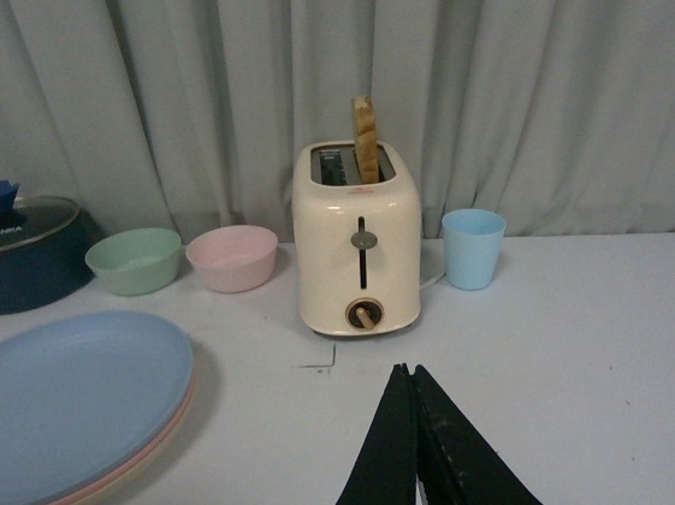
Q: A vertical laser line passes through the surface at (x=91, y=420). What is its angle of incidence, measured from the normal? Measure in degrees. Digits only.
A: 2
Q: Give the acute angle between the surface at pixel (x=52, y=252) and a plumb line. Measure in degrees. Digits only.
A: 1
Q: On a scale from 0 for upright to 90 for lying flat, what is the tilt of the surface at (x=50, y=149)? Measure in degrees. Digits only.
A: 4
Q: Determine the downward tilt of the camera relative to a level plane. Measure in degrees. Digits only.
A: 29
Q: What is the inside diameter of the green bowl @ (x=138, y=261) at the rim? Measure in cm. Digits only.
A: 11.2
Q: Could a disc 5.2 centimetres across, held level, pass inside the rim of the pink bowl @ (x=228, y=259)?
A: yes
